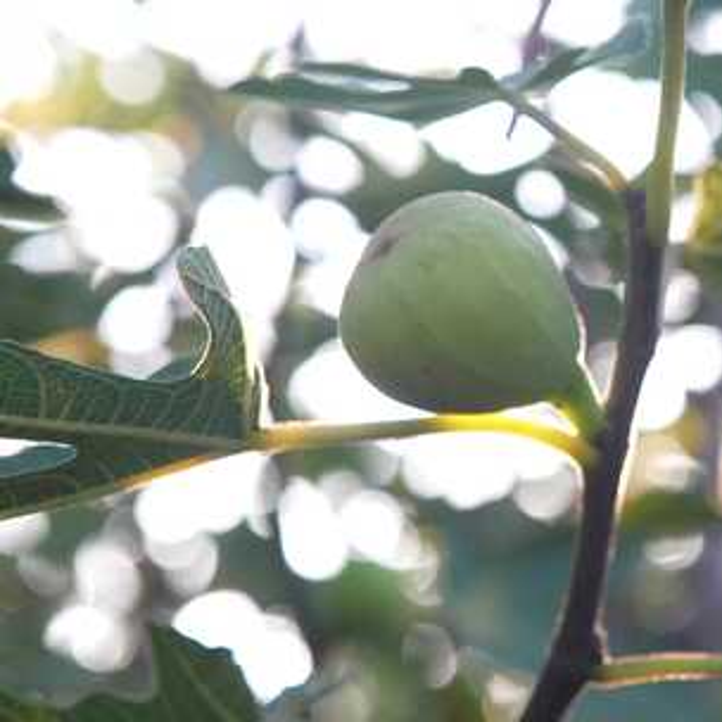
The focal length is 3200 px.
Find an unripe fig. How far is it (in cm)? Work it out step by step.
Pixel: (464, 312)
Edge pixels: (366, 250), (594, 395)
Apparent span = √((594 − 366)² + (395 − 250)²) = 270 px
Real span ≈ 4.6 cm
Depth = focal length × real span / apparent span = 3200 × 4.6 / 270 = 54.5 cm
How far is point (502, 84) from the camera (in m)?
0.579
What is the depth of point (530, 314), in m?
0.548
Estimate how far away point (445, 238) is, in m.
0.545
